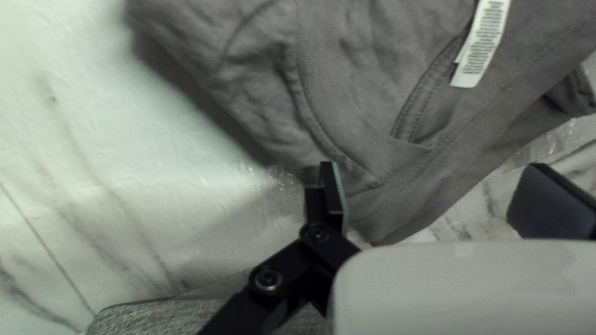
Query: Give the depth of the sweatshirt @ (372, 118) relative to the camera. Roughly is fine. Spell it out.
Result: Fifteen centimetres.
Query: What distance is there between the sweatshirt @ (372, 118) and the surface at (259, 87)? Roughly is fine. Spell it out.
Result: Five centimetres.
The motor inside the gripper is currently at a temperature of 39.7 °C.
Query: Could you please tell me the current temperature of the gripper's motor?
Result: 39.7 °C
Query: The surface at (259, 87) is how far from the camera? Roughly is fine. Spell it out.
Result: Fourteen centimetres.
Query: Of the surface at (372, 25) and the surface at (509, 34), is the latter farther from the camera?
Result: Yes.
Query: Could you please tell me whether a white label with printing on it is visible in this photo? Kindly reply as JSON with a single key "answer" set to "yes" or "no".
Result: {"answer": "yes"}
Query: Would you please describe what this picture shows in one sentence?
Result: A grey fabric garment lies on a pale, marble-patterned surface, with the black fingers and white body of a gripper in the foreground.
